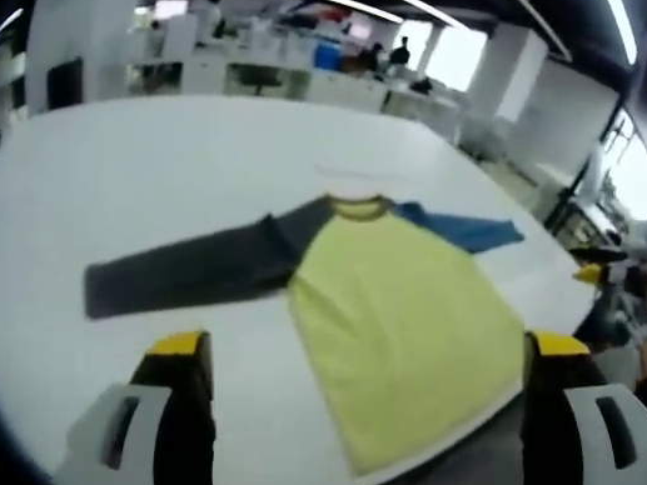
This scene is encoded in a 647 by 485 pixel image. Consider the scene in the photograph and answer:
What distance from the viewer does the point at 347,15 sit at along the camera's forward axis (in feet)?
15.055

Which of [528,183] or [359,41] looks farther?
[359,41]

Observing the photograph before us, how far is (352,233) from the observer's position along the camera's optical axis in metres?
0.455

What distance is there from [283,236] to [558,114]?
5297mm

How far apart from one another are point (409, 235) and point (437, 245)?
59 millimetres

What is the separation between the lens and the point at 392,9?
443.2 cm

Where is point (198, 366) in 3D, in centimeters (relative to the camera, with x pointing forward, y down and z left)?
(8.5, 4.7, 4.9)

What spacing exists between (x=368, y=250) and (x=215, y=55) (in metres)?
2.367

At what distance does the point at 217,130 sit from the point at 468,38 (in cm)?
580.0

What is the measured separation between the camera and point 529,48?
2350 mm

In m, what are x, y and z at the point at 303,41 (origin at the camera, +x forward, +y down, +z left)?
(1.902, -1.784, 0.257)

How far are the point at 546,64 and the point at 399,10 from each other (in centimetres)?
369.3

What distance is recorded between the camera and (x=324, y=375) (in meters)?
0.270

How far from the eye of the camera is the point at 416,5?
3.745 metres

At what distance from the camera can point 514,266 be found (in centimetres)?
48.6

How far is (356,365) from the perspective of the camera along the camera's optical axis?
0.931 feet

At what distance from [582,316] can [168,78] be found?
514.3 centimetres

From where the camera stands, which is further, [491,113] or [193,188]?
[491,113]

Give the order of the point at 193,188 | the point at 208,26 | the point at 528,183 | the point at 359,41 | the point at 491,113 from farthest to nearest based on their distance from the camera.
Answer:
the point at 359,41, the point at 528,183, the point at 491,113, the point at 208,26, the point at 193,188

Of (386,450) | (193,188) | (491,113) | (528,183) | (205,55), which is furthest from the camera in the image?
(528,183)

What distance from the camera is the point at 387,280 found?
1.286 ft

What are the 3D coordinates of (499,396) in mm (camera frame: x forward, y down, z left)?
(261, 222, -229)

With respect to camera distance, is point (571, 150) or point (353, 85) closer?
point (353, 85)
